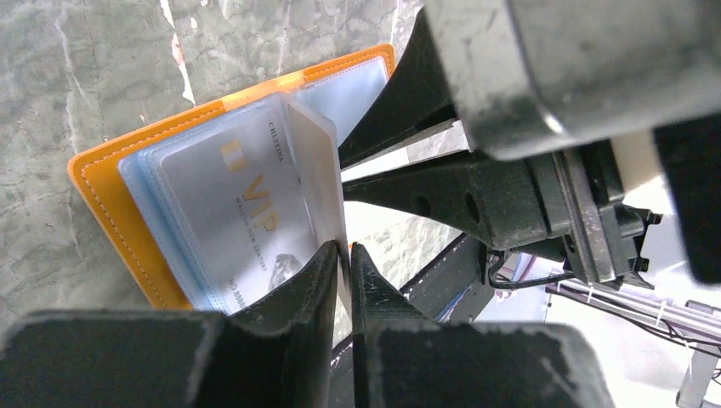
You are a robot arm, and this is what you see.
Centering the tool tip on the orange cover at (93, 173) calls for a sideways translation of 81 mm left.
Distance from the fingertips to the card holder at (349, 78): 99 mm.
